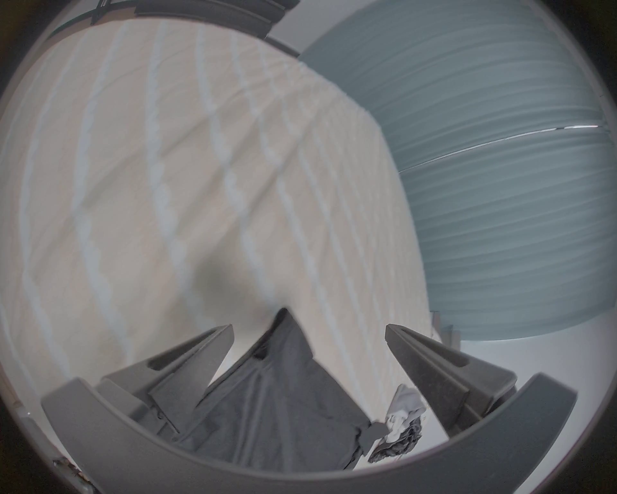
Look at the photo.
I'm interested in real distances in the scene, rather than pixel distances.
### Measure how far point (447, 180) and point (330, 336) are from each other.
134.7 centimeters.

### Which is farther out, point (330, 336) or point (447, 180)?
Point (447, 180).

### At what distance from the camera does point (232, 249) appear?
16.2 centimeters.

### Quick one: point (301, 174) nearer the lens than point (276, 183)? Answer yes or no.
No.

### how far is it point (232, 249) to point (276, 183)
11.0 centimeters.

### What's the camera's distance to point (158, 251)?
11.3 centimeters.

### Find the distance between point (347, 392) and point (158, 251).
36.8 centimeters.

